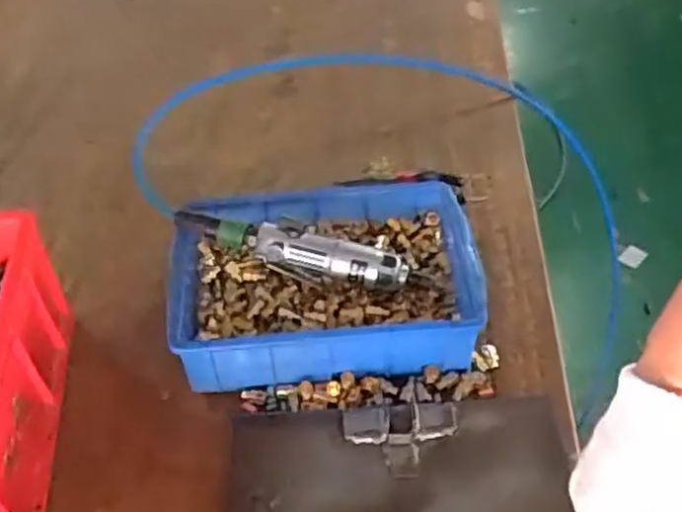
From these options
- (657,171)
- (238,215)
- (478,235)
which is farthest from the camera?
(657,171)

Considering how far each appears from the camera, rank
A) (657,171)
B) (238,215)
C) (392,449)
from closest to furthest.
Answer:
(392,449) → (238,215) → (657,171)

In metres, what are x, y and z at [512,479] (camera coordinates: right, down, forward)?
(0.145, 0.189, 0.609)

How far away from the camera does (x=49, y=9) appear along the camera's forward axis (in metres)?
1.36

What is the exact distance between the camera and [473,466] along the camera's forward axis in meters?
0.62

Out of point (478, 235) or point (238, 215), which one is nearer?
point (238, 215)

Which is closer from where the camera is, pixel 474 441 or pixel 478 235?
pixel 474 441

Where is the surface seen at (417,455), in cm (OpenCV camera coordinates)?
(6.7, 17.4, 63.0)

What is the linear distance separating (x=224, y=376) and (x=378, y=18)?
0.77 meters

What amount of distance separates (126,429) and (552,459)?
391 millimetres

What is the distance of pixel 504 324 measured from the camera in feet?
2.47

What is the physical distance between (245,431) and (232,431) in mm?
12

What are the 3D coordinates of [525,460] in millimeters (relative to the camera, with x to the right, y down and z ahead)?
(158, 175, 620)

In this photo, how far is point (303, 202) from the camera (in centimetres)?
78.0

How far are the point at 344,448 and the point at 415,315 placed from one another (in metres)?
0.15

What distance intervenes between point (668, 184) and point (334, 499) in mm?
1537

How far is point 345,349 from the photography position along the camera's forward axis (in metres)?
0.66

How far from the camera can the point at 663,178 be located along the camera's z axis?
1845 millimetres

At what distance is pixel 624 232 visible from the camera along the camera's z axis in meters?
1.82

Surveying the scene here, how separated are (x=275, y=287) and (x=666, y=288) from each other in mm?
1307

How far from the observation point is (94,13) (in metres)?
1.37

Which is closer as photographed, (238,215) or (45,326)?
(45,326)

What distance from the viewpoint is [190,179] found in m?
0.95
